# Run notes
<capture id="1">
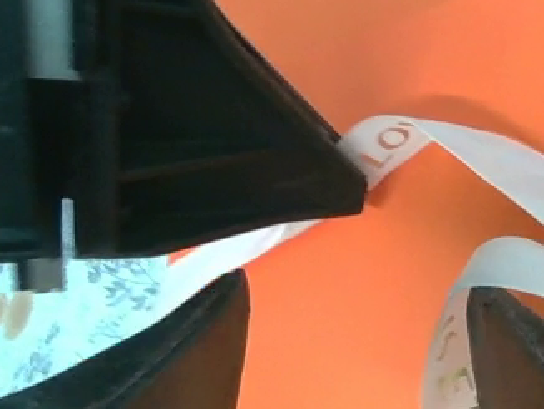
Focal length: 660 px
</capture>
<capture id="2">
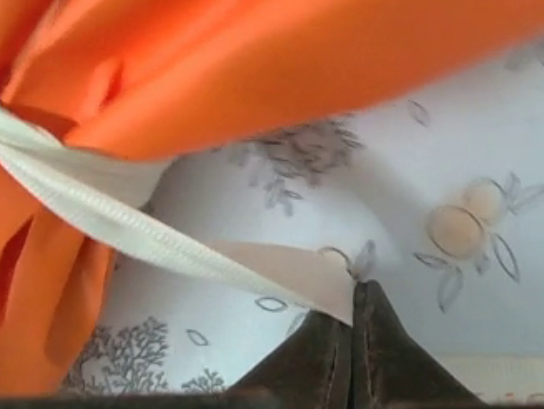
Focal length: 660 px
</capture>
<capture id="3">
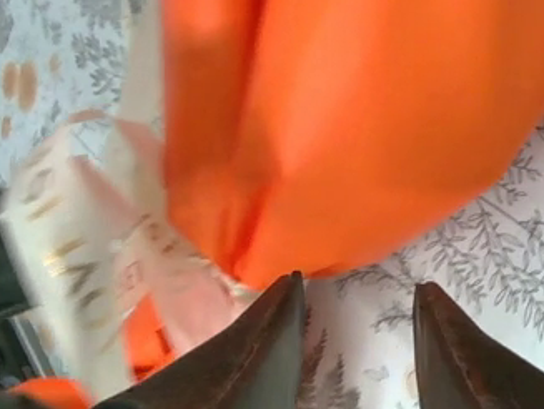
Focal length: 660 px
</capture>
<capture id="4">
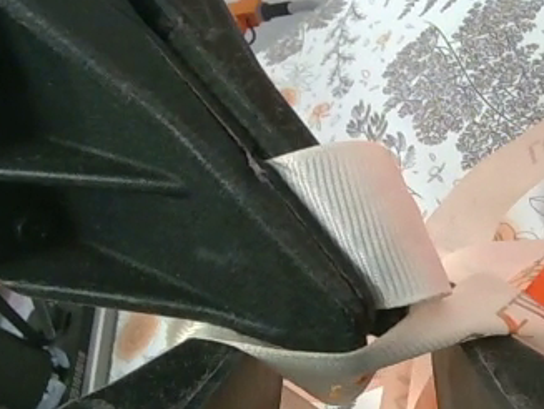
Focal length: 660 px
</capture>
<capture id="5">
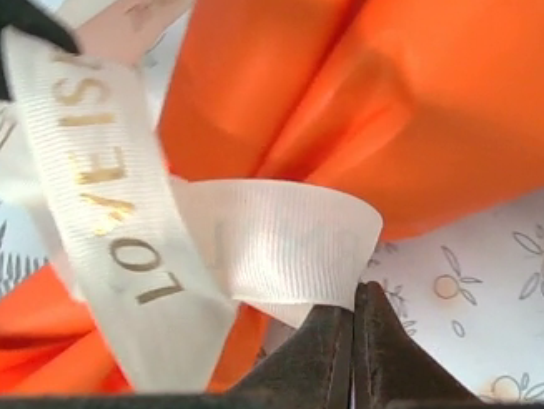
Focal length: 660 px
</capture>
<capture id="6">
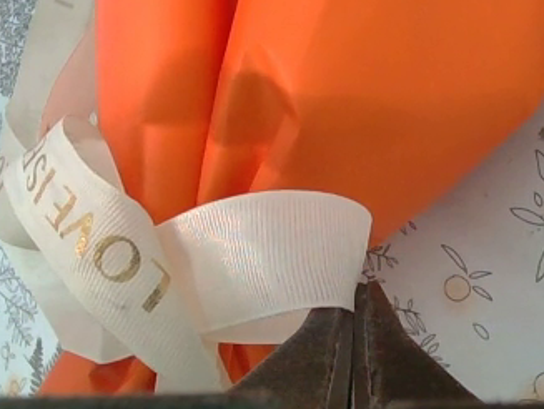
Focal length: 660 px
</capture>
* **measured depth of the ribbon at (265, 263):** 13.0cm
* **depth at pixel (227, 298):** 13.3cm
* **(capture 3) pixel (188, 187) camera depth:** 22.9cm
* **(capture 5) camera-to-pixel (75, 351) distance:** 20.6cm
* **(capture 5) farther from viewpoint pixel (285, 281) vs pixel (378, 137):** Pixel (378, 137)
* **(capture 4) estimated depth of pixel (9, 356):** 41.6cm
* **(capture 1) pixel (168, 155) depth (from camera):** 16.4cm
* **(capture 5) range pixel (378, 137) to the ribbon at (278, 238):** 6.0cm
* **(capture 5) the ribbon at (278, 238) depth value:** 12.8cm
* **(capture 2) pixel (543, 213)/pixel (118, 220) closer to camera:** Pixel (118, 220)
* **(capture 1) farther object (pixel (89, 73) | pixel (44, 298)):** Pixel (44, 298)
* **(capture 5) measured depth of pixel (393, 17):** 16.8cm
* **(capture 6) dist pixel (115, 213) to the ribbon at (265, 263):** 3.2cm
